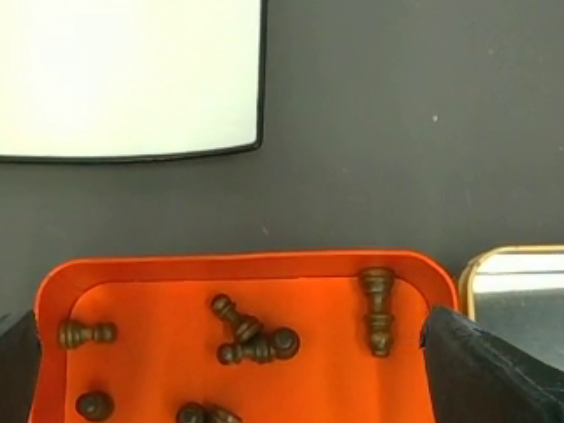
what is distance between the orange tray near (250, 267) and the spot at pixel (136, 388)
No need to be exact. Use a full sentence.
Between the orange tray near (250, 267) and the spot at pixel (136, 388), the distance is 3 inches.

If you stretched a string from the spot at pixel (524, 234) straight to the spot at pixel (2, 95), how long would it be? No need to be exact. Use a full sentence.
Between the spot at pixel (524, 234) and the spot at pixel (2, 95), the distance is 11 inches.

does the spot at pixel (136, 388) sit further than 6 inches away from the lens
yes

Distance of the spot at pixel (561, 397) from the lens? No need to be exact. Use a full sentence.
Looking through the camera, the spot at pixel (561, 397) is about 4 inches away.

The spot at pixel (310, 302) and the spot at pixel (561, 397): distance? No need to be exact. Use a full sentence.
Between the spot at pixel (310, 302) and the spot at pixel (561, 397), the distance is 10 inches.

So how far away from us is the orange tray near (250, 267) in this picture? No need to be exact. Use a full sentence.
The distance between the lens and the orange tray near (250, 267) is 13 inches.

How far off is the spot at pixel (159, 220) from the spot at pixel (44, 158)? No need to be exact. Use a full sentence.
Measured in 3D, the distance from the spot at pixel (44, 158) to the spot at pixel (159, 220) is 3 inches.

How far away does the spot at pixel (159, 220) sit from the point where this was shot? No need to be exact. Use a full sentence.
Measured from the camera, the spot at pixel (159, 220) is 14 inches away.

